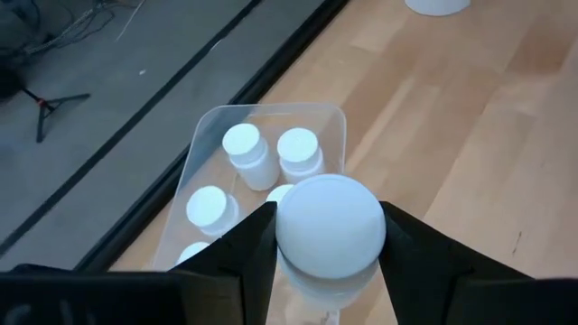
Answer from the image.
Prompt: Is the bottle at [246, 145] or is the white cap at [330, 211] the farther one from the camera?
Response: the bottle

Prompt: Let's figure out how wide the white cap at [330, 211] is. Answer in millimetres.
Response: 34 millimetres

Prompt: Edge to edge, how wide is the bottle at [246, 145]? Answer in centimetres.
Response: 3.6 centimetres

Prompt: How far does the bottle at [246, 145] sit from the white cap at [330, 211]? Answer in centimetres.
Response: 17.7 centimetres

